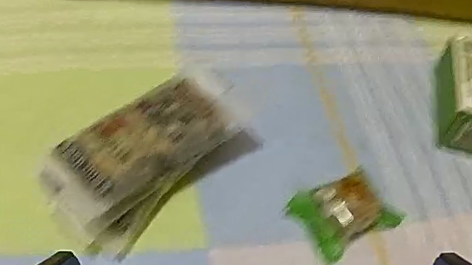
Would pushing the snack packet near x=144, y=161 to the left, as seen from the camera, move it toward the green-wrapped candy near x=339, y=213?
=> no
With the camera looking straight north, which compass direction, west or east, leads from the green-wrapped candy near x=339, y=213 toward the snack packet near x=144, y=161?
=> west
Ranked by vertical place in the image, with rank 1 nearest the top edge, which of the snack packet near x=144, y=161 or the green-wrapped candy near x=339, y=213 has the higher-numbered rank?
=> the green-wrapped candy
